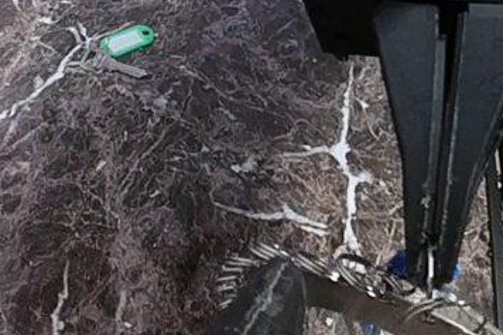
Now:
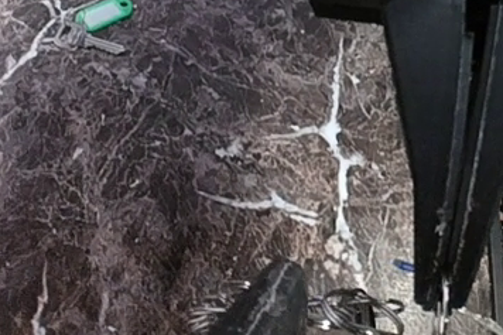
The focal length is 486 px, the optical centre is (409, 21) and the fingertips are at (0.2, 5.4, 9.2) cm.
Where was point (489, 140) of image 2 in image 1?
[463, 122]
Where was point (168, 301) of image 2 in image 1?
[183, 301]
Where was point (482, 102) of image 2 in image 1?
[455, 91]
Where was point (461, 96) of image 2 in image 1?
[437, 87]
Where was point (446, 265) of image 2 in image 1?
[433, 236]
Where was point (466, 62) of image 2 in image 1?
[441, 59]
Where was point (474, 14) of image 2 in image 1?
[445, 22]
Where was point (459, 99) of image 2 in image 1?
[436, 89]
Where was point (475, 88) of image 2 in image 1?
[448, 80]
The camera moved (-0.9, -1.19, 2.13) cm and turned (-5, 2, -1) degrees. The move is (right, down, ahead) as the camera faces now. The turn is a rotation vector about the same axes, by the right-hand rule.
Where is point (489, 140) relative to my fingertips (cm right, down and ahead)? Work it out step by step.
Match in image 1: (463, 122)
Lens distortion: small
Corrected for the turn = (463, 122) rotated by (5, -2, 1) degrees = (444, 79)
Parallax in y = 79 - 140 = -61 px
Pixels from centre = 79 - 21 = 58 px
Depth = (focal length · move down - pixels from centre · move ahead) / parallax = (486 · (-1.19) - 58 · 2.13) / (-61) = (-578.34 - 123.54) / (-61) = -701.88 / (-61) = 11.5 cm
Right of the camera = (x - centre x) · depth / focal length = (489 - 409) · 11.5 / 486 = 1.9 cm
Down from the camera = (y - centre y) · depth / focal length = (140 - 21) · 11.5 / 486 = 2.8 cm
Offset = (right, down, depth) - fingertips = (1.9, 2.8, 11.5) - (0.2, 5.4, 9.2) = (1.7, -2.6, 2.3) cm
Between the fingers? no
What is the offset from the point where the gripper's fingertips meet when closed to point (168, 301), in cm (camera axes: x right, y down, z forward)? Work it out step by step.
Match in image 1: (183, 301)
Lens distortion: large, but it mostly cancels out here
Corrected for the turn = (183, 301) rotated by (5, -2, 1) degrees = (168, 247)
Parallax in y = 247 - 301 = -54 px
Pixels from centre = 247 - 21 = 226 px
Depth = (focal length · move down - pixels from centre · move ahead) / parallax = (486 · (-1.19) - 226 · 2.13) / (-54) = (-578.34 - 481.38) / (-54) = -1059.72 / (-54) = 19.6 cm
Right of the camera ≈ -12.2 cm
Down from the camera ≈ 14.2 cm
Offset = (right, down, depth) - fingertips = (-12.2, 14.2, 19.6) - (0.2, 5.4, 9.2) = (-12.4, 8.8, 10.4) cm
Between the fingers? no
